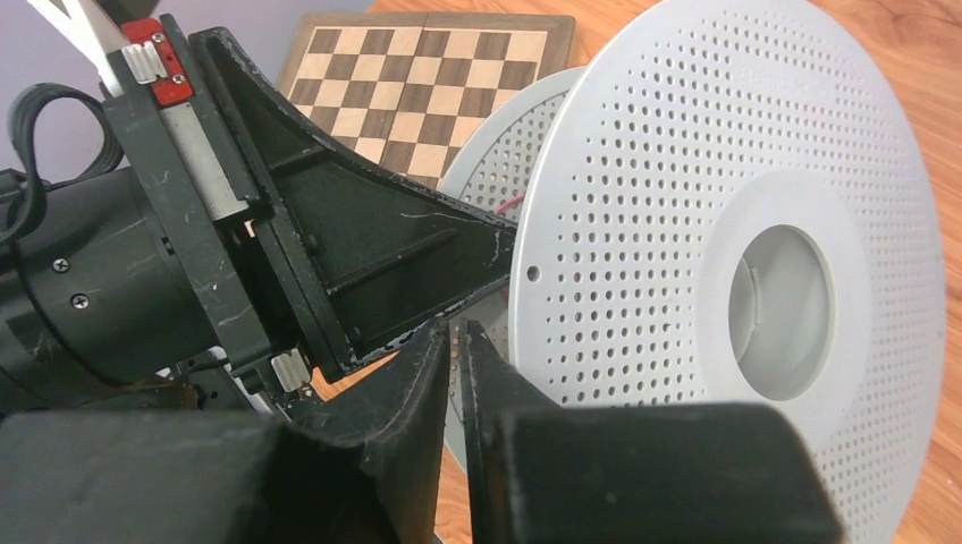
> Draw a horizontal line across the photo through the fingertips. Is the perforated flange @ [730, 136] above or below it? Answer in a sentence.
In the photo, the perforated flange @ [730, 136] is above the fingertips.
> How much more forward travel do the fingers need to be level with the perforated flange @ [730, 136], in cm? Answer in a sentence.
Projected onto the approach axis, the distance from the fingertips to the perforated flange @ [730, 136] comes to 3.5 cm.
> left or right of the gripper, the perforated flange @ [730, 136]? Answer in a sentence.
To center on the perforated flange @ [730, 136], the arm must translate right.
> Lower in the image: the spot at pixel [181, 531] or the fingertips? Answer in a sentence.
In the image, the spot at pixel [181, 531] appears lower than the fingertips.
